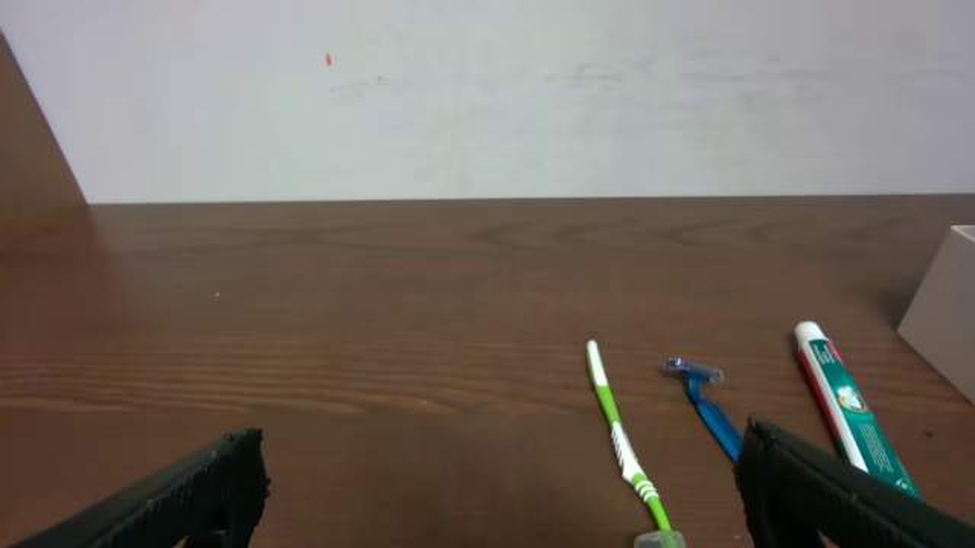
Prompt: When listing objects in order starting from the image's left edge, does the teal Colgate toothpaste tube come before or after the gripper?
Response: after

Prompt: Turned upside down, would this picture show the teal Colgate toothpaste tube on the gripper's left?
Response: yes

